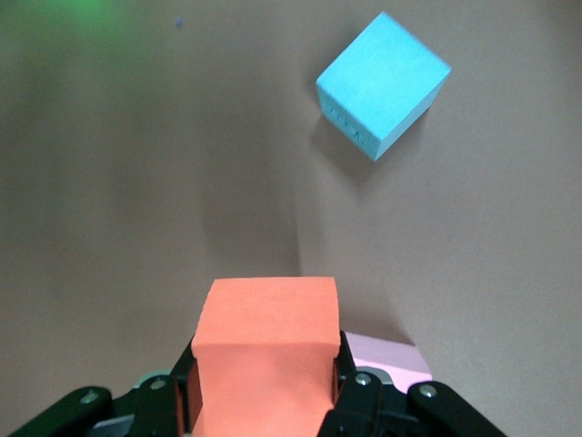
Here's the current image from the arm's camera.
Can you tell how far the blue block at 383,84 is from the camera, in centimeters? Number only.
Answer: 22.1
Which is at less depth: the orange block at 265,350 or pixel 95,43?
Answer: orange block at 265,350
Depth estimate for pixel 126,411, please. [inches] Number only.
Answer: 4.2
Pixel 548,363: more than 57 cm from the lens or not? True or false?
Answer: false
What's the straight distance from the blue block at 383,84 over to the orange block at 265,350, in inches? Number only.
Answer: 6.9
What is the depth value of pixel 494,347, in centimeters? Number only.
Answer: 25.2
